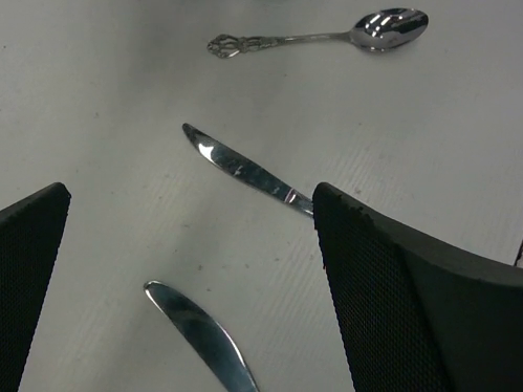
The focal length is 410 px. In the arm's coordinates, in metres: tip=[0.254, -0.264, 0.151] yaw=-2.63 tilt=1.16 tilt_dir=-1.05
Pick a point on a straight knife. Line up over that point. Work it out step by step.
Straight knife: pixel (225, 158)
Spot straight below the gripper: (198, 242)
Offset right in the picture ≈ 0.019 m
Offset up in the picture ≈ 0.059 m
Picture right, in the arm's axes = (cos(yaw), sin(yaw)) = (cos(-2.63), sin(-2.63)) = (-0.872, -0.490)
Picture up, in the arm's axes = (-sin(yaw), cos(yaw)) = (0.490, -0.872)
Move = offset right * picture right + offset up * picture up = 0.019 * (-0.872, -0.490) + 0.059 * (0.490, -0.872) = (0.012, -0.061) m
Goal = tip + move = (0.254, -0.264) + (0.012, -0.061) = (0.266, -0.325) m
Distance to move = sqrt(0.012^2 + (-0.061)^2) = 0.062 m
Already lined up (within 0.02 m)? 0.062 >= 0.02, so no
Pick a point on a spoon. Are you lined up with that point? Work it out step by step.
Spoon: pixel (386, 29)
Spot straight below the gripper: (198, 242)
Offset right in the picture ≈ 0.141 m
Offset up in the picture ≈ 0.154 m
Picture right, in the arm's axes = (cos(yaw), sin(yaw)) = (cos(-2.63), sin(-2.63)) = (-0.872, -0.490)
Picture up, in the arm's axes = (-sin(yaw), cos(yaw)) = (0.490, -0.872)
Move = offset right * picture right + offset up * picture up = 0.141 * (-0.872, -0.490) + 0.154 * (0.490, -0.872) = (-0.047, -0.203) m
Goal = tip + move = (0.254, -0.264) + (-0.047, -0.203) = (0.207, -0.467) m
Distance to move = sqrt((-0.047)^2 + (-0.203)^2) = 0.208 m
Lined up (within 0.02 m)? 0.208 >= 0.02, so no
